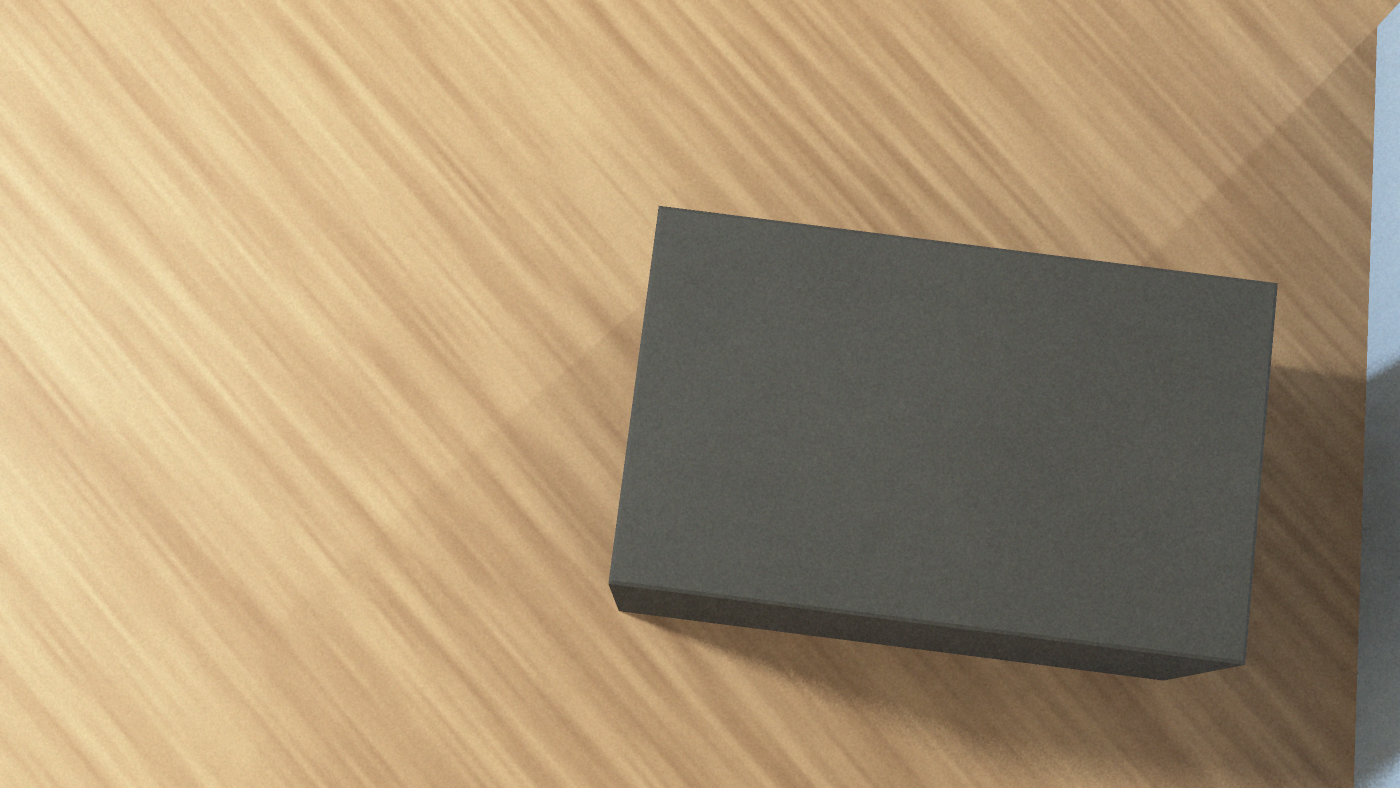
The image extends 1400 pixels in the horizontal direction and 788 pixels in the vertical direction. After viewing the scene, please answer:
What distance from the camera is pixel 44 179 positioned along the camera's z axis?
57.9 cm

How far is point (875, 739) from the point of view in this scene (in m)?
0.557

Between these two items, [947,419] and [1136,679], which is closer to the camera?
[947,419]

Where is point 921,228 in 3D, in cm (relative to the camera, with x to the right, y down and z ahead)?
(5.7, -4.3, 57.9)

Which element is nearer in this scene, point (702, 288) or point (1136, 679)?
point (702, 288)

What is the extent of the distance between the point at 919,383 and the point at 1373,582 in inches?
5.68

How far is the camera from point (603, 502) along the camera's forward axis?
566mm

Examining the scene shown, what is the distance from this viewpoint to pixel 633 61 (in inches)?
23.05

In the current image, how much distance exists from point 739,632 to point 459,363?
98mm

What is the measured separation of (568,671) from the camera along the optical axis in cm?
55.9

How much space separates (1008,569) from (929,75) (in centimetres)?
16.0

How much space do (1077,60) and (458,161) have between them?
0.163 meters

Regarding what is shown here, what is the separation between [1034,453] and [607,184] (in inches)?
5.95

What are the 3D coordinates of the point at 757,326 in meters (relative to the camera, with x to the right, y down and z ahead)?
(0.013, -0.015, 0.489)

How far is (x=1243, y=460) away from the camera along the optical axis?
1.590ft

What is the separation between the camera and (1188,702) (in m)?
0.559

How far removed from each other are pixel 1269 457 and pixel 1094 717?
0.080 m

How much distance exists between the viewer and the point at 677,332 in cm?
48.8

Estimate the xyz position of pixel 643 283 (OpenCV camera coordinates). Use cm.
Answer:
(-1.4, -2.8, 57.6)

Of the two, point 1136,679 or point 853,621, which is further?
point 1136,679

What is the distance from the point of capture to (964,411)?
486 millimetres
